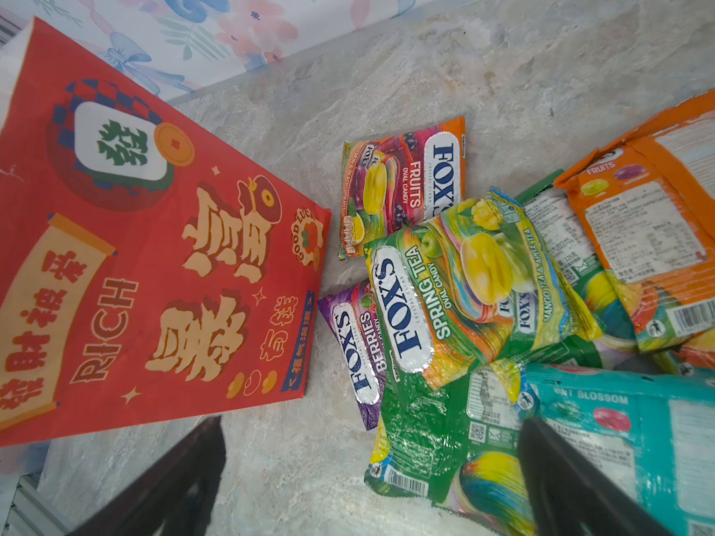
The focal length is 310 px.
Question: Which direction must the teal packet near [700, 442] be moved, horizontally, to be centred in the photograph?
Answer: left

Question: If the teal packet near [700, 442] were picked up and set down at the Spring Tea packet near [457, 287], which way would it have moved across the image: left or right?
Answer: left

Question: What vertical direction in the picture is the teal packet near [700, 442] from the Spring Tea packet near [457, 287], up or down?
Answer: down

